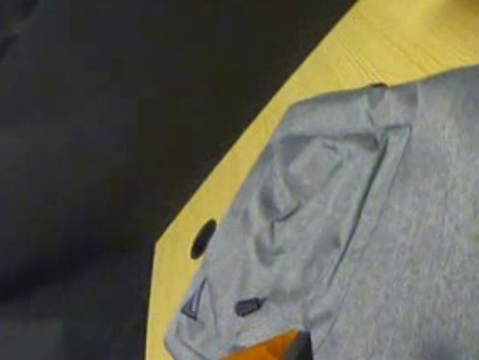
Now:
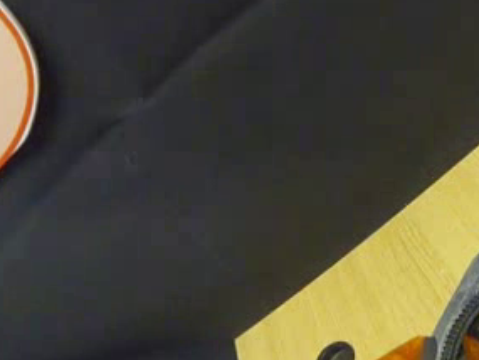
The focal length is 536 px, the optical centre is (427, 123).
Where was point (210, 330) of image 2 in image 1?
[133, 229]
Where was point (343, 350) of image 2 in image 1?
[213, 229]
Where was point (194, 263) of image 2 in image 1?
[95, 162]
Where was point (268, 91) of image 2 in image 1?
[114, 0]
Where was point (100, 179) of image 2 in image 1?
[7, 92]
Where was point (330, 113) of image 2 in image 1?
[171, 12]
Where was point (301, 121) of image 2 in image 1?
[148, 22]
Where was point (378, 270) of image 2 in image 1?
[246, 154]
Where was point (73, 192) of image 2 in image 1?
out of view
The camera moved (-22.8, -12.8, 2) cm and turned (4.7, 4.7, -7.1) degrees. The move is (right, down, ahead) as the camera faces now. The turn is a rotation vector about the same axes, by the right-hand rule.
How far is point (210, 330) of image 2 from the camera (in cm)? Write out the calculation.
In image 1: (133, 229)
Lens distortion: too large to triangulate
Depth: about 59.9 cm
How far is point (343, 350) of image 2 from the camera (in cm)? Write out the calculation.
In image 1: (213, 229)
Lens distortion: too large to triangulate
Depth: about 53.4 cm
